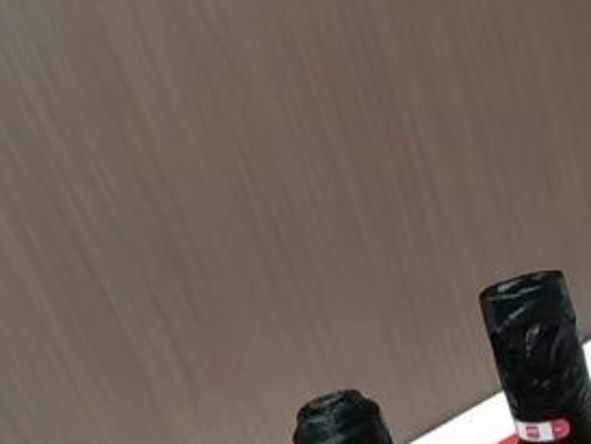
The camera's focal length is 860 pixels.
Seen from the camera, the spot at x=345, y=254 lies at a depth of 0.59 m.
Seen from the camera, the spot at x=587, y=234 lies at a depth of 0.66 m.
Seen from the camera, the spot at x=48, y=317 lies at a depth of 0.53 m.
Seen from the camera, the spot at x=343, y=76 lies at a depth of 0.57 m.
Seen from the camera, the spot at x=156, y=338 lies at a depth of 0.56 m.
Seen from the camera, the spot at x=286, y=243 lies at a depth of 0.58 m.
